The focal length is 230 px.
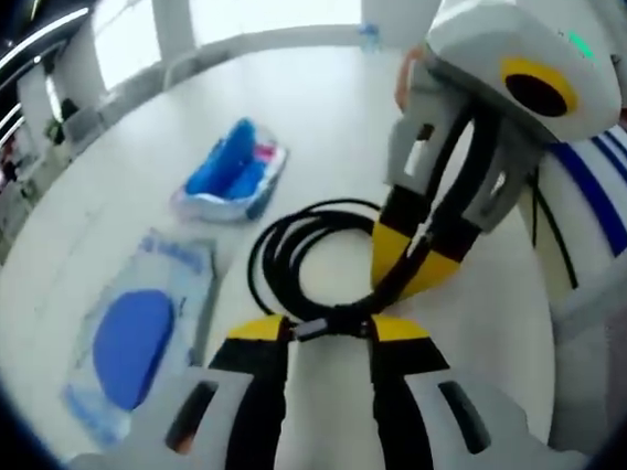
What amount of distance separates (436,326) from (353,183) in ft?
0.517

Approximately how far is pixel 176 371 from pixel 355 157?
278 mm

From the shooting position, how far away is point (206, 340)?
143 millimetres

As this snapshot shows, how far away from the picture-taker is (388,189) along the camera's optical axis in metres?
0.225

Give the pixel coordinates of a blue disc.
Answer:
[134, 344]

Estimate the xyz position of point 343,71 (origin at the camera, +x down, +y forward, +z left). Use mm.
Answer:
(-507, 594, -89)

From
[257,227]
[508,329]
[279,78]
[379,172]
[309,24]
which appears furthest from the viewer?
[309,24]

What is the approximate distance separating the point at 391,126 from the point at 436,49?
0.289m

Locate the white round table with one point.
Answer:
(327, 103)

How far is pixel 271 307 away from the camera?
0.158m

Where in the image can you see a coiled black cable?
(295, 249)

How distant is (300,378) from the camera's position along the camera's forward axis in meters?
0.125

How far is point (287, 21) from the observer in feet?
4.791

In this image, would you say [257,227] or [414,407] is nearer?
[414,407]

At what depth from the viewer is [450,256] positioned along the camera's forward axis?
111 mm

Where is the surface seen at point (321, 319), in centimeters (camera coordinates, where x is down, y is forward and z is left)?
(5.0, 13.3, -0.4)

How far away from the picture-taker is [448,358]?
120mm

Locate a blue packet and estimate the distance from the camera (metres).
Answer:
[229,170], 0.235 metres

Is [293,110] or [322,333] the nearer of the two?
[322,333]

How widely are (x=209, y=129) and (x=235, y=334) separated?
392mm

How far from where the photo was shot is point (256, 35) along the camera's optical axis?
1.611 m
